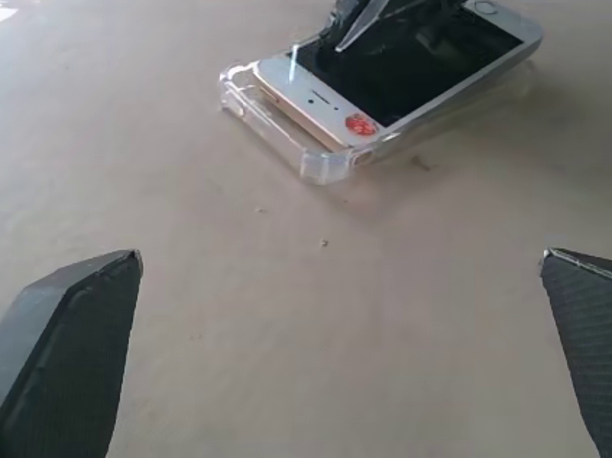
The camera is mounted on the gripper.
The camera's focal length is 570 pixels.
(1) Need depth of pixel [44, 181] from the camera. [cm] Roughly is fine. Reply in plain English.
Solution: About 16 cm from the camera.
(2) Measure pixel [479, 123] to pixel [460, 361], straight line. [cm] Roughly is fine. Reply in plain English.
Solution: They're about 11 cm apart.
(3) Which is farther away in this picture, pixel [479, 123] or pixel [391, 314]? Reply in plain English.
Solution: I'd go with pixel [479, 123].
(4) Work out how far pixel [5, 205] is from the camera's viewpoint. [cm] Roughly is fine. Reply in plain English.
Solution: Around 15 cm.
